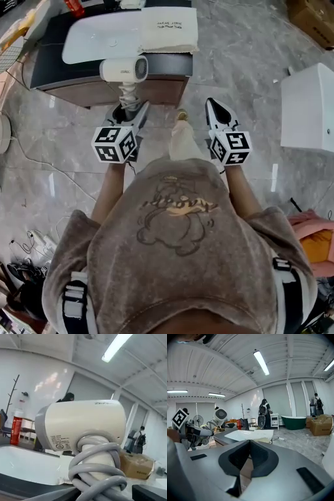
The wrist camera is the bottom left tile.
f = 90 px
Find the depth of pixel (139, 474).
Approx. 1.93 metres
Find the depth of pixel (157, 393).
Approx. 2.90 metres
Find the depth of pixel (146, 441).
Approx. 3.58 metres
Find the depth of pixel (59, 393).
Approx. 3.22 metres
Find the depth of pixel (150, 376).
Approx. 2.29 metres
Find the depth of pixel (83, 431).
Approx. 0.11 metres
